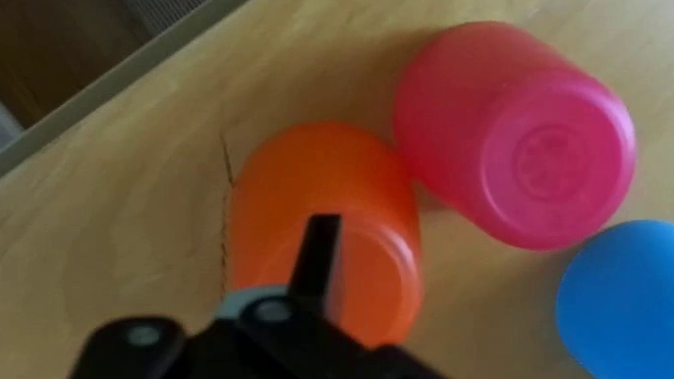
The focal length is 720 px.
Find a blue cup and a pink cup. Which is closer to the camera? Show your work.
Blue cup: pixel (654, 336), depth ≈ 25.5 cm
Pink cup: pixel (515, 132), depth ≈ 20.5 cm
Compare the depths: 20.5 < 25.5
Closer: pink cup
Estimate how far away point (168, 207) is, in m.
0.29
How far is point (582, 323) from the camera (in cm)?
29.7
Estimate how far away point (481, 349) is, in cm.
32.3
